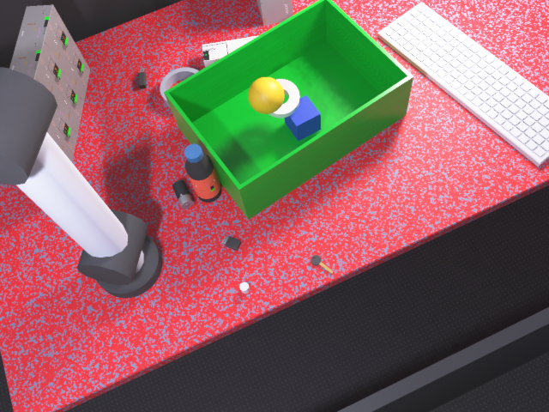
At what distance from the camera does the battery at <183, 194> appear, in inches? 42.6
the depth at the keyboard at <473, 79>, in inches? 45.2
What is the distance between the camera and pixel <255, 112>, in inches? 46.4
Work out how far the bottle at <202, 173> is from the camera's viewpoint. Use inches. 39.6
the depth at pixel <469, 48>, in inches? 46.6
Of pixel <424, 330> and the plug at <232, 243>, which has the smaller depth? plug at <232, 243>
